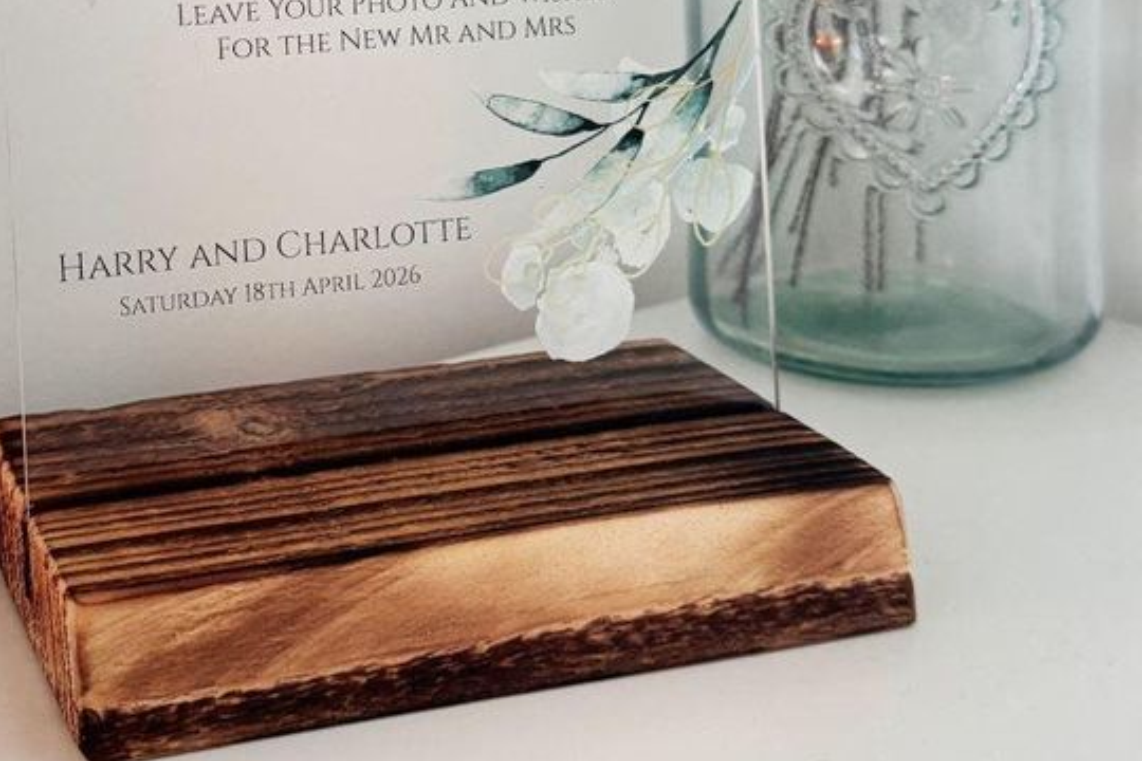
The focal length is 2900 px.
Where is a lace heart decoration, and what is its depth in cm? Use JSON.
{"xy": [916, 51], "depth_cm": 66.2}
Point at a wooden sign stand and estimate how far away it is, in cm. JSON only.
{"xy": [424, 540], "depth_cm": 50.6}
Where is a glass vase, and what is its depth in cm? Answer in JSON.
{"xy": [910, 15], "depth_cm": 65.9}
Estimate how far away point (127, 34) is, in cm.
54.0
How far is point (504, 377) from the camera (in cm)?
57.7
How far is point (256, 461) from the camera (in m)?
0.544
